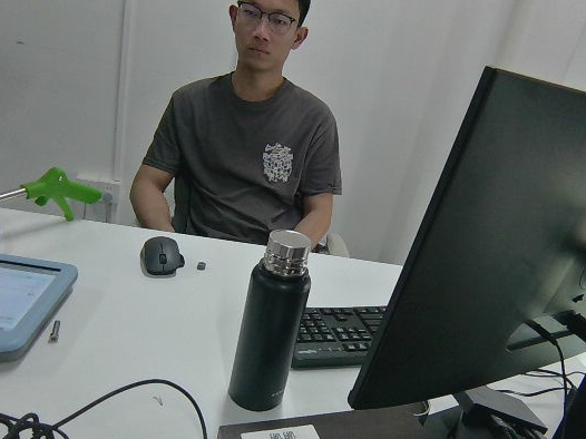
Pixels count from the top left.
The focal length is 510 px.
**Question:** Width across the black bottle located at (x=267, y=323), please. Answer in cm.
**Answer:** Best guess: 6.6 centimeters.

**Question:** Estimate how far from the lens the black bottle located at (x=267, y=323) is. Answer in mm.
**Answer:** It's roughly 587 millimeters from the lens.

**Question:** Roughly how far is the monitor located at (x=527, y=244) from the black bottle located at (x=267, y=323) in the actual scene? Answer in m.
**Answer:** approx 0.290 meters

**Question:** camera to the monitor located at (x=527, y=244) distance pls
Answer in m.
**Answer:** Looks like 0.462 meters.

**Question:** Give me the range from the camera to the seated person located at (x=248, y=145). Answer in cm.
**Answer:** Roughly 135.1 centimeters from the viewpoint.

